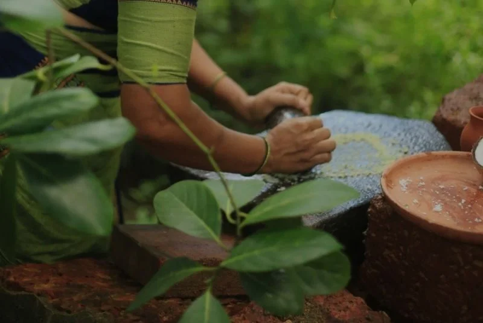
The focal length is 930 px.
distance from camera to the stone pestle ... 1.6 m
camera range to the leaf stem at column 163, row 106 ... 0.9 m
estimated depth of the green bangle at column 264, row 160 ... 1.4 m
